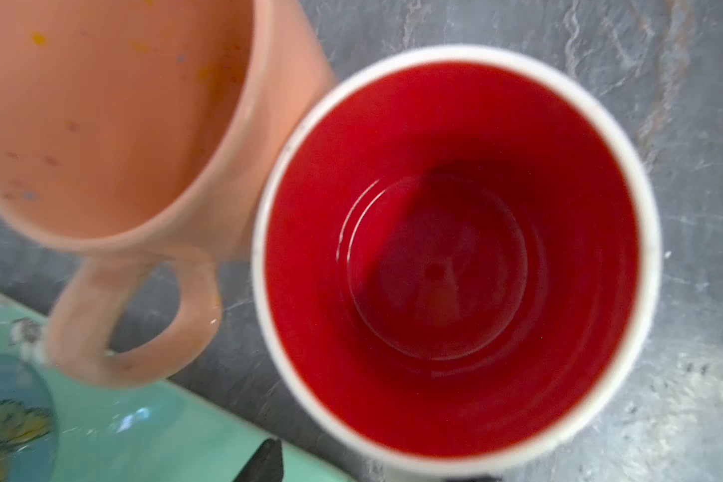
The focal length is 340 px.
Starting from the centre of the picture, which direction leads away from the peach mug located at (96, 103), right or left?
right
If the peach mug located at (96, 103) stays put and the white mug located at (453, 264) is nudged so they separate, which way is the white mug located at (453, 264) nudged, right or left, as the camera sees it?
right
